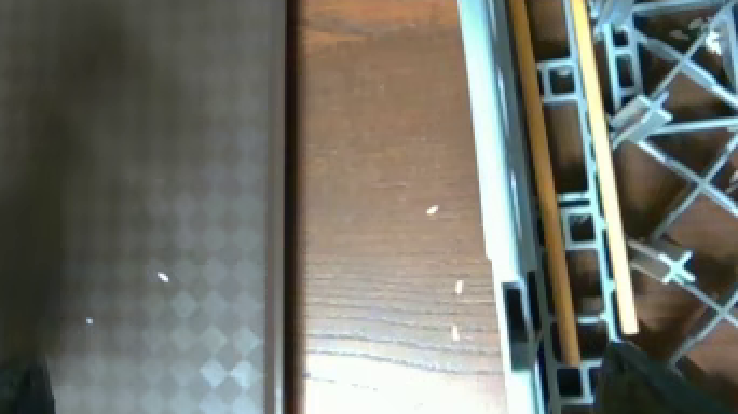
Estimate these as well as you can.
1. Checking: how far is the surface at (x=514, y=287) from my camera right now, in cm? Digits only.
25.2
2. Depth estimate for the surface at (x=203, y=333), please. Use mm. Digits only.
375
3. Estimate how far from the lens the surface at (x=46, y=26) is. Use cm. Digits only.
39.8
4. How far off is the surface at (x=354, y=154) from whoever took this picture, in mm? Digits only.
358
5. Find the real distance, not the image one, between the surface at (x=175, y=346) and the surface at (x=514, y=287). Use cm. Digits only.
20.6
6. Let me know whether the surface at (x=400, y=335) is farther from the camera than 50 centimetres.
No.
